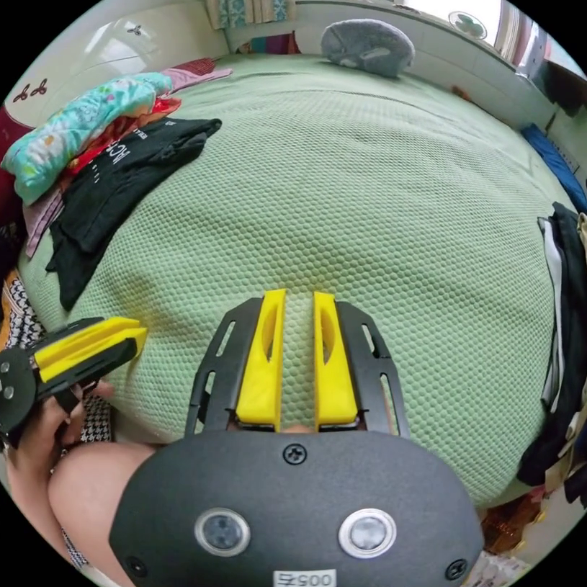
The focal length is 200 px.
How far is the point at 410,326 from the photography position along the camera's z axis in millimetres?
145

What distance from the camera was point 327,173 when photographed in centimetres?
20.2

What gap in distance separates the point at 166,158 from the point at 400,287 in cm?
32.1

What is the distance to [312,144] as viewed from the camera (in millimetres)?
224

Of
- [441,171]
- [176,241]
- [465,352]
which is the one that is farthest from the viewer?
[441,171]

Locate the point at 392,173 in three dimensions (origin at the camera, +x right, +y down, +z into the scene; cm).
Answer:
(12.3, -15.2, 20.8)

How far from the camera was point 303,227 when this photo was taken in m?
0.18

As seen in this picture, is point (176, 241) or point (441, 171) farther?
point (441, 171)

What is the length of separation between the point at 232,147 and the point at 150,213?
13.8 cm

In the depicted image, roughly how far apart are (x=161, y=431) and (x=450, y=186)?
42.9cm

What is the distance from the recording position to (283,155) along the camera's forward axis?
0.22m

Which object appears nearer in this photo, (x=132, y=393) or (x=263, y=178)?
(x=132, y=393)

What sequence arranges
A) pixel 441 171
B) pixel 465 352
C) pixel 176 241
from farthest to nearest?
pixel 441 171 > pixel 176 241 > pixel 465 352

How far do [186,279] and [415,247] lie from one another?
0.21 m

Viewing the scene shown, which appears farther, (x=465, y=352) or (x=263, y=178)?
(x=263, y=178)

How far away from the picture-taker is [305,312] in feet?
0.50

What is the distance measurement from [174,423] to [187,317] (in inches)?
3.57

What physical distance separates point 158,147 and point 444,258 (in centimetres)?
41.8

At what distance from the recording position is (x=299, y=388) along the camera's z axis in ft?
0.44

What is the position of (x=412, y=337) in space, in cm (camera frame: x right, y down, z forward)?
(9.6, 3.5, 14.3)

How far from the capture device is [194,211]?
19.0 cm

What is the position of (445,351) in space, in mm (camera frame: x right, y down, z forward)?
(129, 49, 136)

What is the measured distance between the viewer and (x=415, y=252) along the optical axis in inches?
6.55
